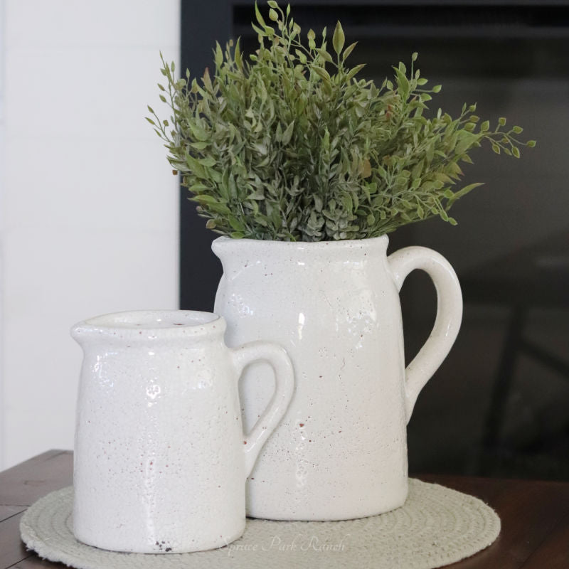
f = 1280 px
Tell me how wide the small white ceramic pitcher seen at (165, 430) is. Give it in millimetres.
196 millimetres
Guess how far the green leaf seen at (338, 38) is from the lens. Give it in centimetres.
106.9 centimetres
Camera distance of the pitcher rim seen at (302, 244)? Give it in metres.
1.099 metres
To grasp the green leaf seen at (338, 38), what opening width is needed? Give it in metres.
0.011 metres
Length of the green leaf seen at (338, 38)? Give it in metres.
0.028 metres
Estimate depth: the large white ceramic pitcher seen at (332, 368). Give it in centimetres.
110.3 centimetres
